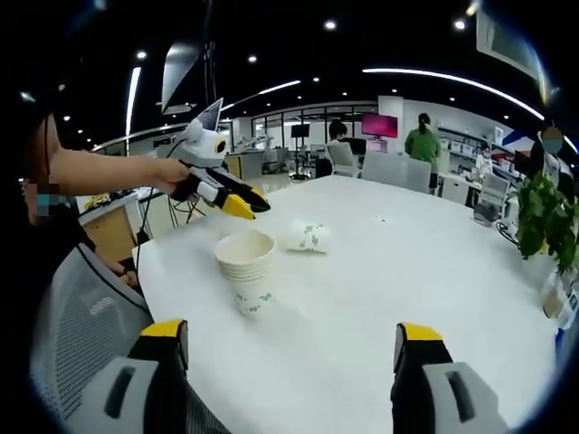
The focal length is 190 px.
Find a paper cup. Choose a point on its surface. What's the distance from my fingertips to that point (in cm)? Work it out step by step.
Where the fingertips would meet: pixel (305, 310), depth ≈ 12.8 cm
Paper cup: pixel (306, 237), depth ≈ 36.5 cm
Ahead = object depth - fingertip depth = 36.5 - 12.8 = 23.7 cm
Right of the fingertips ≈ 2.0 cm
Down from the fingertips ≈ -4.6 cm
Total distance = √(ahead² + right² + down²) = √(23.7² + 2.0² + (-4.6)²) = 24.2 cm
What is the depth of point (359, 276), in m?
0.323
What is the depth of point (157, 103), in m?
3.018
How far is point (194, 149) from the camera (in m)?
0.255
